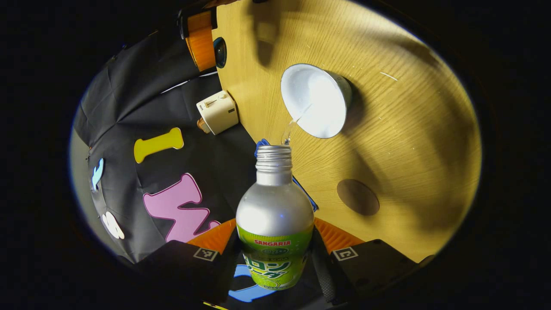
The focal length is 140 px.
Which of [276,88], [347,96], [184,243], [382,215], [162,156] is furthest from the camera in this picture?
[162,156]

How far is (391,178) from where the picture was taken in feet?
0.480

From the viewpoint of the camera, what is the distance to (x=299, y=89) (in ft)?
0.485

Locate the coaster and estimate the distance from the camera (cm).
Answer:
(358, 197), 23.2 cm

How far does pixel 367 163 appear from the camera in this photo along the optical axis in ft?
0.585

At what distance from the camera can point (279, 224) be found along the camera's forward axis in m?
0.083

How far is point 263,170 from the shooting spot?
0.100 m

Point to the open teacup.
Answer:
(316, 101)

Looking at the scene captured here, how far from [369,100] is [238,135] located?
0.661 meters

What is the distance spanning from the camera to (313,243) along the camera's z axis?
9.1 cm

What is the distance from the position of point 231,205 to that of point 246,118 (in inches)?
17.28

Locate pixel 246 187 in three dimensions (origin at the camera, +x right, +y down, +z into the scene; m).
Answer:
(-0.124, 0.147, 0.569)

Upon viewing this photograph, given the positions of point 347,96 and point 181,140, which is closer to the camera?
point 347,96

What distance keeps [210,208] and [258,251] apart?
0.477 metres

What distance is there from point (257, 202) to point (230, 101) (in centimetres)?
63.9

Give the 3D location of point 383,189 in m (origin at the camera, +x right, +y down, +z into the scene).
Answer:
(0.177, 0.060, 0.166)

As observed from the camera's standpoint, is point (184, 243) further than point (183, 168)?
No

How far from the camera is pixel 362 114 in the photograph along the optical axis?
0.472 ft

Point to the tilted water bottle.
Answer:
(274, 215)

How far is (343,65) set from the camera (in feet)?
0.385
